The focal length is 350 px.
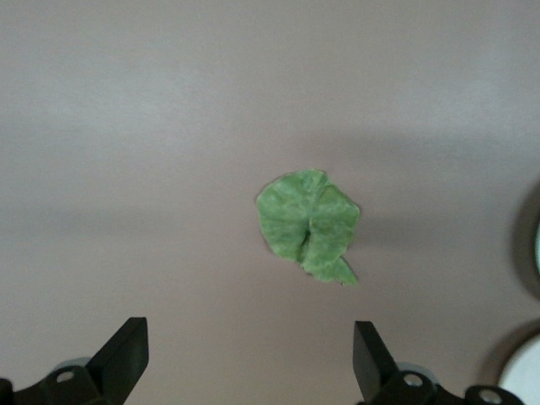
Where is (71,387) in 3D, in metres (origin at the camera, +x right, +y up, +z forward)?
(-0.057, -0.053, 0.100)

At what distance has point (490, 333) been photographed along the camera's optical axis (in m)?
0.426

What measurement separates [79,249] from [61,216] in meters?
0.043

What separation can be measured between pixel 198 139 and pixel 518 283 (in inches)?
16.21

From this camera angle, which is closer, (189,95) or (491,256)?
(189,95)

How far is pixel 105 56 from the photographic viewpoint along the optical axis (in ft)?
1.195

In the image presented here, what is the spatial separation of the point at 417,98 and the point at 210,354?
385 mm

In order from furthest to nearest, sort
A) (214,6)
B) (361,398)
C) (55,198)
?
1. (361,398)
2. (55,198)
3. (214,6)

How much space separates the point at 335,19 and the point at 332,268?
0.268 m

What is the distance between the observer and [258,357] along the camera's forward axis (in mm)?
435

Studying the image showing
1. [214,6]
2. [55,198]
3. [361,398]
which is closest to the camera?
[214,6]

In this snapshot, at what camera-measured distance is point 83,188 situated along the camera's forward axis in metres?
0.393

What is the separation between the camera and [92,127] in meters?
0.379

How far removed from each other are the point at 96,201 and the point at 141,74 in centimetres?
14.9

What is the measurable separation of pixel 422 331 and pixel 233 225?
266 mm

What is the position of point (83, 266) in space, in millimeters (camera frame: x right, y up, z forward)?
(-219, -75, 411)

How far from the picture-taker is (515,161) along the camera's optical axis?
38.5 cm

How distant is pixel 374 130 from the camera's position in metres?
0.379

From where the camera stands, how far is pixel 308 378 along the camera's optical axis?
1.447ft

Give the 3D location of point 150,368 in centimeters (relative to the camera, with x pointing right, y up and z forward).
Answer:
(-15.1, -21.0, 43.9)

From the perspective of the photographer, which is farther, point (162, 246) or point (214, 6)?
point (162, 246)

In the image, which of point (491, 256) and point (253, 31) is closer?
point (253, 31)

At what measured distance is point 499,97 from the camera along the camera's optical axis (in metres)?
0.371
